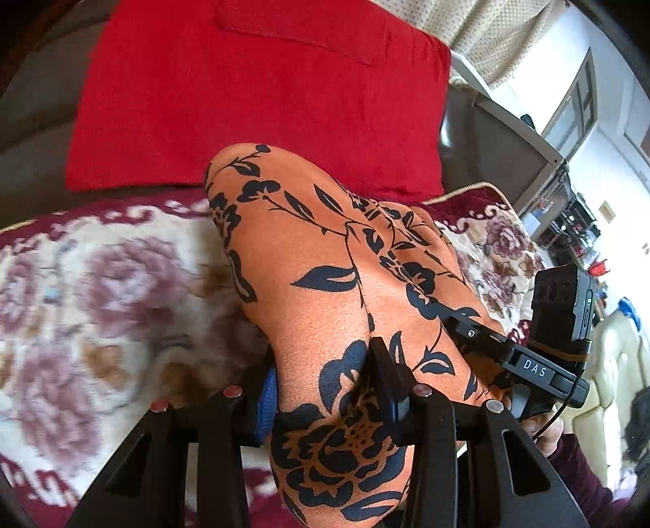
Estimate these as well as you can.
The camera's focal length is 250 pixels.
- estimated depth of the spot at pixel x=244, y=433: 6.1 centimetres
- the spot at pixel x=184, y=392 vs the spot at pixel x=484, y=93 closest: the spot at pixel x=184, y=392
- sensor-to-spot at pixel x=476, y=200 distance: 56.0 centimetres
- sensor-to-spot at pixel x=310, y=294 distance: 9.8 centimetres
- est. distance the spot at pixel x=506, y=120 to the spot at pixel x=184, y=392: 114.9 centimetres
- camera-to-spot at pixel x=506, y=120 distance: 60.2 centimetres
